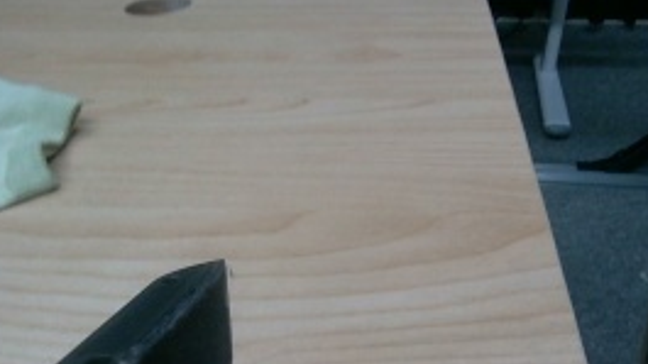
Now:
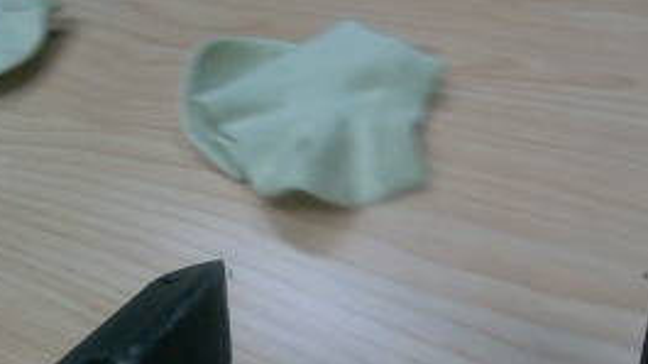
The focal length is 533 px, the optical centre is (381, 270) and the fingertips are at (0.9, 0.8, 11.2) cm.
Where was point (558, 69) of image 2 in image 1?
[192, 100]
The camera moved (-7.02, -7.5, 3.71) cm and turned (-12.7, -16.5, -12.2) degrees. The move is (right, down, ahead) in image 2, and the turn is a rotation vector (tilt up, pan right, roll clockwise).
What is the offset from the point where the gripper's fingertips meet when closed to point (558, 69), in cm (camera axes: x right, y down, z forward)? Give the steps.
Same point in image 1: (192, 100)
Lens distortion: small
Corrected for the turn = (192, 100) rotated by (12.7, 16.5, 12.2) degrees = (396, -53)
Parallax in x = 396 - 558 = -162 px
Pixels from centre = 396 - 381 = 15 px
Depth = (focal length × move right - pixels from centre × move ahead) / parallax = (533 × (-7.02) - 15 × 3.71) / (-162) = (-3741.66 - 55.65) / (-162) = -3797.31 / (-162) = 23.4 cm
Right of the camera = (x - centre x) × depth / focal length = (558 - 381) × 23.4 / 533 = 7.8 cm
Down from the camera = (y - centre y) × depth / focal length = (69 - 270) × 23.4 / 533 = -8.8 cm
From the fingertips = (right, down, depth) - fingertips = (7.8, -8.8, 23.4) - (0.9, 0.8, 11.2) = (6.9, -9.6, 12.2) cm
Between the fingers? no
